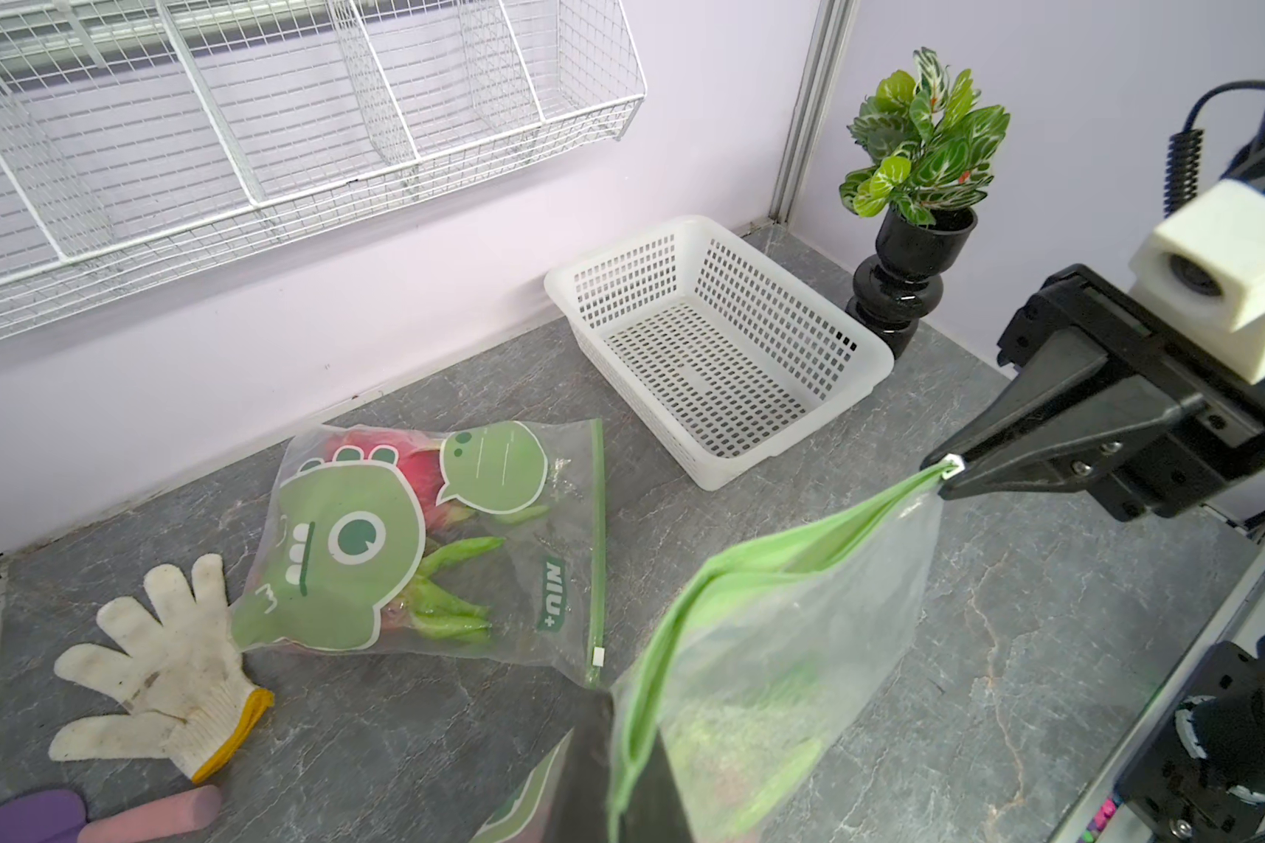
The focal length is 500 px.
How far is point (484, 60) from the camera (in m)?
0.522
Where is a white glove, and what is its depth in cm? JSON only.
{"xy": [185, 692], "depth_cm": 43.5}
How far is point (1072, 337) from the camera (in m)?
0.213
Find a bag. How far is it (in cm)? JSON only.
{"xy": [436, 539], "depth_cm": 43.9}
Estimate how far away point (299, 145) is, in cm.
47.8
